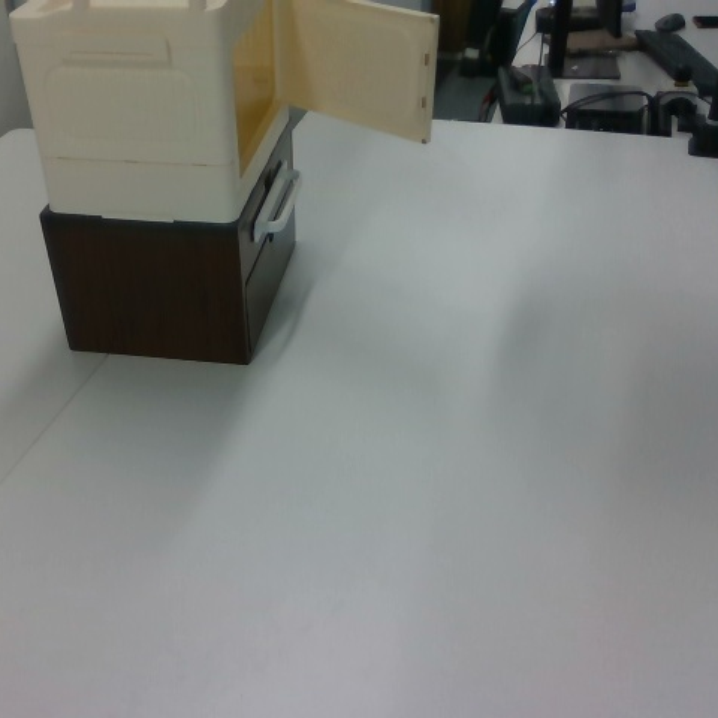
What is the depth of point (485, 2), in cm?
104.6
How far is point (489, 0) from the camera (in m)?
1.043
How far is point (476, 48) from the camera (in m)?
1.086
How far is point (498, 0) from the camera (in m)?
1.084
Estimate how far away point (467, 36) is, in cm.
106.7
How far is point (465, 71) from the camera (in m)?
1.106
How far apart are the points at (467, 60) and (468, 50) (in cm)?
1.2
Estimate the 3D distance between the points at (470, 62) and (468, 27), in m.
0.047
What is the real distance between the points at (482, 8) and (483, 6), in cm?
0.2
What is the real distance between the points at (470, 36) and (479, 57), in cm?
3.8
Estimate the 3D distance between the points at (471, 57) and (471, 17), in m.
0.052
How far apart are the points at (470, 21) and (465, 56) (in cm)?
4.6
